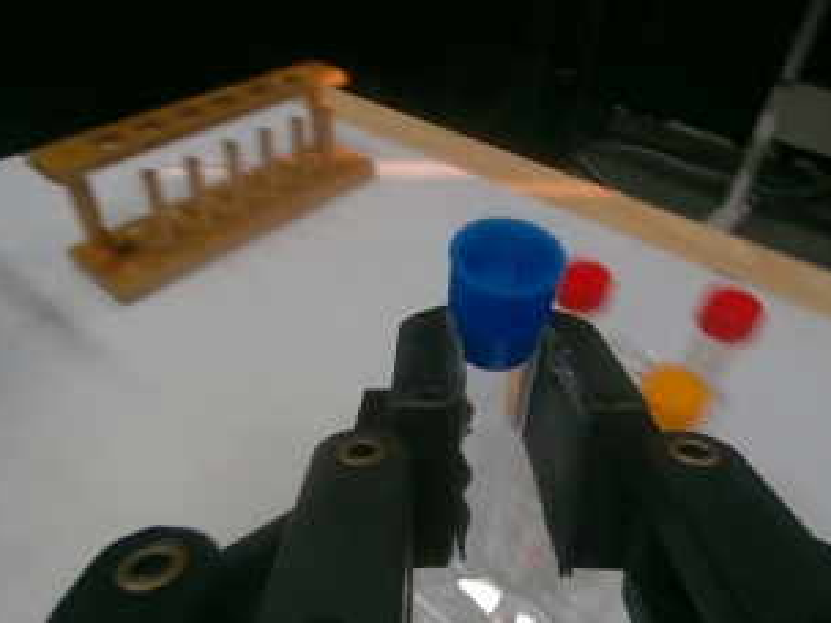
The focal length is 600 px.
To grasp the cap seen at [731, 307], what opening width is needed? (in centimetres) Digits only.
1.9
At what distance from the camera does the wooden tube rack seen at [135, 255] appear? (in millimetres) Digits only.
400
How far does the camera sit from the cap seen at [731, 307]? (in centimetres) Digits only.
20.6
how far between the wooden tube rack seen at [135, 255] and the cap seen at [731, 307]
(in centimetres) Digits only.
36.4
